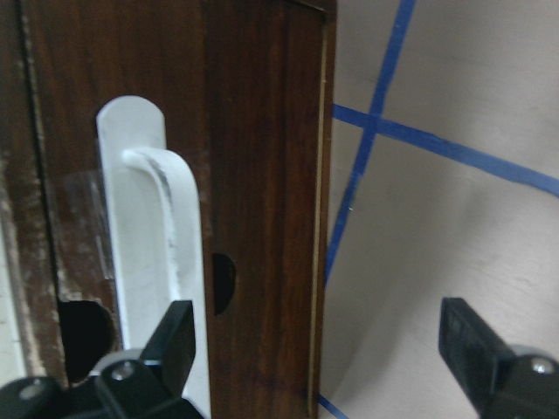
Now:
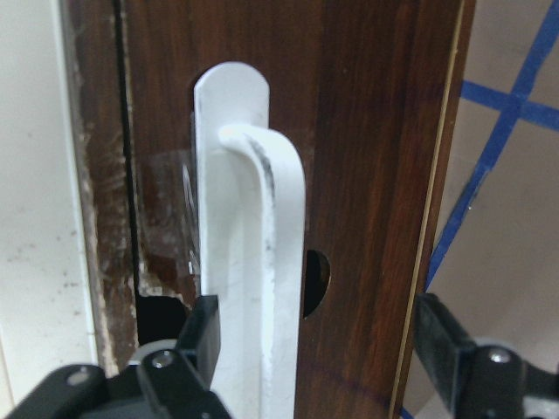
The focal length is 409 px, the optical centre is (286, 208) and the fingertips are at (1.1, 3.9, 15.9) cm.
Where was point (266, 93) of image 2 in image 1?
[161, 120]
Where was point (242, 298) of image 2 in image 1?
[156, 297]
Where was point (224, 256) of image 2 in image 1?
[136, 260]
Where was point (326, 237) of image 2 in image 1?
[229, 242]
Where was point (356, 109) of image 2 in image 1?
[244, 131]
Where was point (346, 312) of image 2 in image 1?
[255, 308]
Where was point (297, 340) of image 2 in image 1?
[206, 334]
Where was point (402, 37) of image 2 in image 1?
[276, 71]
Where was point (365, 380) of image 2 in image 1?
[281, 370]
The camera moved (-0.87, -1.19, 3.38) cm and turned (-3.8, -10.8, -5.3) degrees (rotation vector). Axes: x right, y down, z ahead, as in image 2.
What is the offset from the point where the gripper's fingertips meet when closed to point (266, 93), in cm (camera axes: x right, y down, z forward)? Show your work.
In image 1: (161, 120)
Lens distortion: small, but the parallax is too slight for a reliable depth
Estimated depth ≈ 14.7 cm
Right of the camera = (x − centre x) × depth ÷ focal length = (266 − 286) × 14.7 ÷ 409 = -0.7 cm
Down from the camera = (y − centre y) × depth ÷ focal length = (93 − 208) × 14.7 ÷ 409 = -4.1 cm
Offset = (right, down, depth) − fingertips = (-0.7, -4.1, 14.7) − (1.1, 3.9, 15.9) = (-1.8, -8.0, -1.2) cm
If I closed now, would that point be between the fingertips? no
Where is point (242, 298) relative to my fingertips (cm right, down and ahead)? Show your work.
In image 1: (156, 297)
Lens distortion: small
With the camera's turn undone = (156, 297) rotated by (3.8, 10.8, 5.3) degrees = (232, 258)
Disparity in y = 258 − 298 = -40 px
Pixels from centre = 258 − 208 = 50 px
Depth = (focal length × move down − pixels from centre × move ahead) ÷ disparity = (409 × (-1.19) − 50 × 3.38) ÷ (-40) = (-486.71 − 169) ÷ (-40) = -655.71 ÷ (-40) = 16.4 cm
Right of the camera = (x − centre x) × depth ÷ focal length = (242 − 286) × 16.4 ÷ 409 = -1.8 cm
Down from the camera = (y − centre y) × depth ÷ focal length = (298 − 208) × 16.4 ÷ 409 = 3.6 cm
Offset = (right, down, depth) − fingertips = (-1.8, 3.6, 16.4) − (1.1, 3.9, 15.9) = (-2.9, -0.3, 0.5) cm
If I closed now, would that point be between the fingertips? maybe
